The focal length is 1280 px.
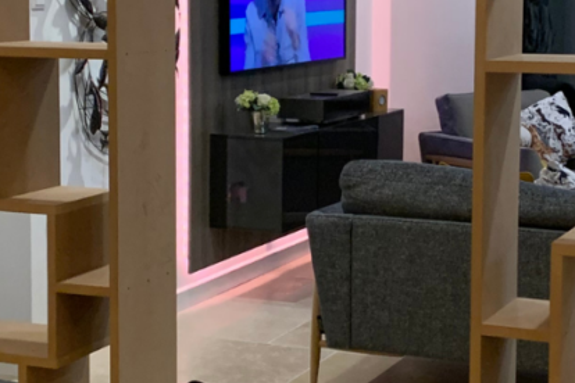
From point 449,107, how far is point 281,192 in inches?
66.7

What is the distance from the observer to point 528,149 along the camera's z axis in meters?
5.80

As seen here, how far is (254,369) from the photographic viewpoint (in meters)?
4.89

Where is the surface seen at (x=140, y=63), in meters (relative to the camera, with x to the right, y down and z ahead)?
(-0.35, -0.31, 3.06)

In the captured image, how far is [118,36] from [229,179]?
10.2 ft

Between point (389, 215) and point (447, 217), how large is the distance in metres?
0.21

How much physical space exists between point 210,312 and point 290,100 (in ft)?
4.34

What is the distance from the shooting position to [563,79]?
315 inches

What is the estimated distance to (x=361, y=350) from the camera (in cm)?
437

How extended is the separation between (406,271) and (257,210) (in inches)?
74.1

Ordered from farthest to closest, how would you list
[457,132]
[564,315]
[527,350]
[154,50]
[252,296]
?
[457,132], [252,296], [527,350], [154,50], [564,315]

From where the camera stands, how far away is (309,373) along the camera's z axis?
4.79 m

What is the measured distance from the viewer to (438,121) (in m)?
8.39

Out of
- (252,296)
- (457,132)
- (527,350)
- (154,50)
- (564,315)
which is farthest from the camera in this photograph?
(457,132)

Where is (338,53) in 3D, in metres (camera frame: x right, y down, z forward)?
(0.30, -0.80, 7.39)

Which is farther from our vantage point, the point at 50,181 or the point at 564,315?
the point at 50,181

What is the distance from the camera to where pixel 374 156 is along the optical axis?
23.0ft

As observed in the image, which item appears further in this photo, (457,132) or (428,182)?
(457,132)

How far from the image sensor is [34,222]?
4.93 metres

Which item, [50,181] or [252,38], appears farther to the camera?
[252,38]

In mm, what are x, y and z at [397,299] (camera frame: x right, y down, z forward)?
(368, 357, 4252)

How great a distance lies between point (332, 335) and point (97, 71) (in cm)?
157

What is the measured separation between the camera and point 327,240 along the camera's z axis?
432 cm
